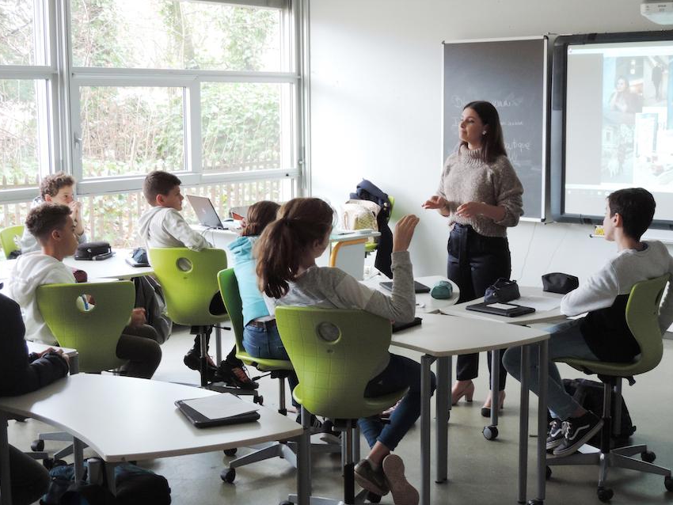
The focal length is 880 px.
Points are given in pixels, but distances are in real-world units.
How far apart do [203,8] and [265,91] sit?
899mm

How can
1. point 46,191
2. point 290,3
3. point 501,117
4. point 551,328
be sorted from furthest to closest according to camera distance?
point 290,3 > point 501,117 > point 46,191 > point 551,328

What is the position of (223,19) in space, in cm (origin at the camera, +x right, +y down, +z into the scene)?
(-88, -183, 689)

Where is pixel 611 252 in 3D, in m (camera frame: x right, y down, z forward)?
(1.87, 0.00, 5.98)

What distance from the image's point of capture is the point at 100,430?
7.28ft

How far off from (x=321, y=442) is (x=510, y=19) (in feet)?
11.9

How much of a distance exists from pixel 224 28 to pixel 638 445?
4.59 meters

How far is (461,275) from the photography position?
4.23 m

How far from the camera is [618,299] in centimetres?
339

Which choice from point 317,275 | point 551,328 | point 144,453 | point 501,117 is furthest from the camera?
point 501,117

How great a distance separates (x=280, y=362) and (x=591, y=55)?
11.5 ft

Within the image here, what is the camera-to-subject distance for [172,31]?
6547 mm

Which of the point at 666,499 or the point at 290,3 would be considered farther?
the point at 290,3

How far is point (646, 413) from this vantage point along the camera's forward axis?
4.36 m

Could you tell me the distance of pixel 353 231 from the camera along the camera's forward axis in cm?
590

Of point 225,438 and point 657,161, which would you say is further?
point 657,161

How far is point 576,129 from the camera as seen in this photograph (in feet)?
19.7

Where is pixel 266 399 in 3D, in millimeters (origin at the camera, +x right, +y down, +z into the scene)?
(-366, 767, 4588)

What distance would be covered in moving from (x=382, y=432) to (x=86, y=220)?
355 centimetres

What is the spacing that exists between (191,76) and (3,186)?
174cm

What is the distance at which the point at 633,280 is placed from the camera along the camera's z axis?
11.0ft

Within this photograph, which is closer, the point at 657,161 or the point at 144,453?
the point at 144,453

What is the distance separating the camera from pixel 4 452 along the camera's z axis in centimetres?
258
